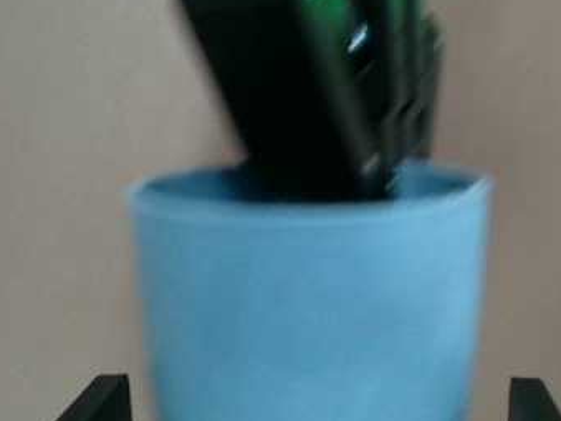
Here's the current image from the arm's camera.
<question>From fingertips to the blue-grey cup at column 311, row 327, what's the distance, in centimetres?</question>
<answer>About 3.9 centimetres.</answer>
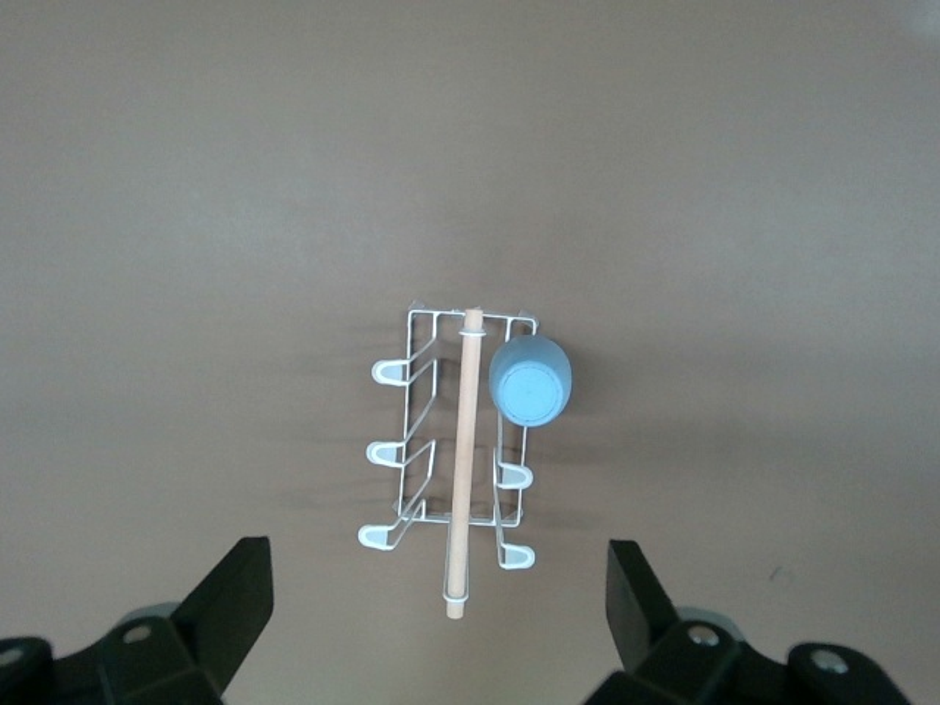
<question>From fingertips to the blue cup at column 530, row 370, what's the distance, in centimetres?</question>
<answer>About 29.9 centimetres.</answer>
